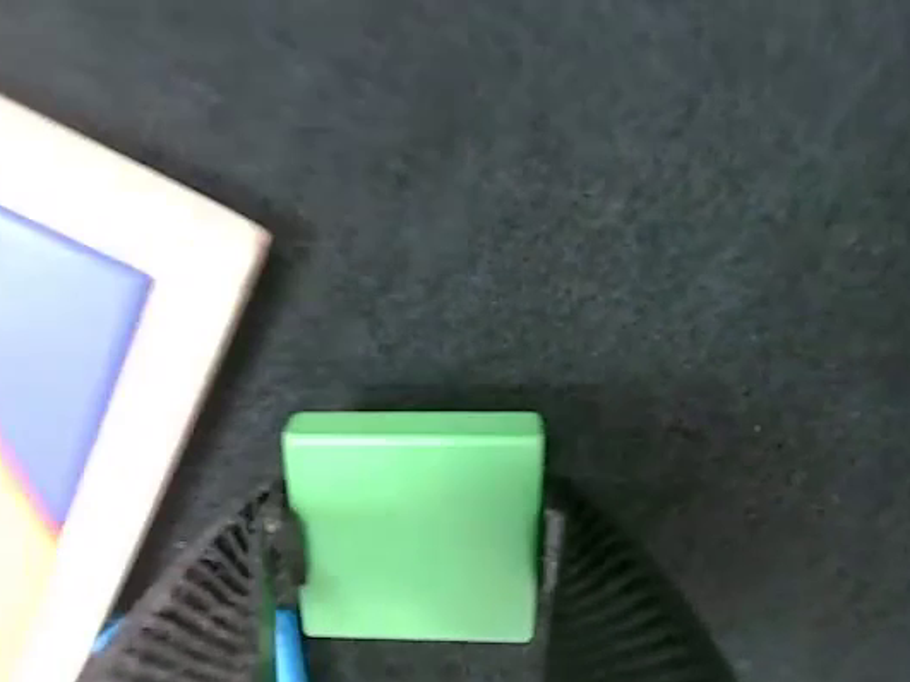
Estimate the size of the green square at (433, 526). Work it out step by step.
Physical size ≈ 3.5 cm
Endpoints: (304, 524), (537, 528)
Size in the image = √((537 - 304)² + (528 - 524)²) = 233 px
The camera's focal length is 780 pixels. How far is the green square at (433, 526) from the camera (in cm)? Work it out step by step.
Depth = focal length · physical size / size in the image = 780 · 3.5 / 233 = 11.7 cm
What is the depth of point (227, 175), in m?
0.110
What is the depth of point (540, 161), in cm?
10.9
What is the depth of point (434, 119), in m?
0.107
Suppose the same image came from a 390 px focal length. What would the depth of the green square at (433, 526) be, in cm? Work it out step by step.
Depth = focal length · physical size / size in the image = 390 · 3.5 / 233 = 5.9 cm
